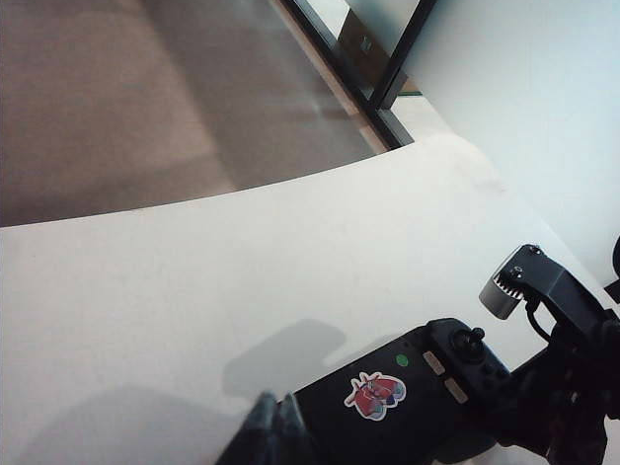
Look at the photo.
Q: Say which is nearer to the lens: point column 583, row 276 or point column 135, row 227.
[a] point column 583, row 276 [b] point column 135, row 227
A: b
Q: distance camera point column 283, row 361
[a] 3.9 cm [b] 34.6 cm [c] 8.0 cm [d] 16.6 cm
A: b
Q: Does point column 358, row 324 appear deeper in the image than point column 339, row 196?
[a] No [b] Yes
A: a
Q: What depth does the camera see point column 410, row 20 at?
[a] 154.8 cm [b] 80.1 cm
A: a
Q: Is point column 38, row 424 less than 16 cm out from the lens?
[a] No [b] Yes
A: a
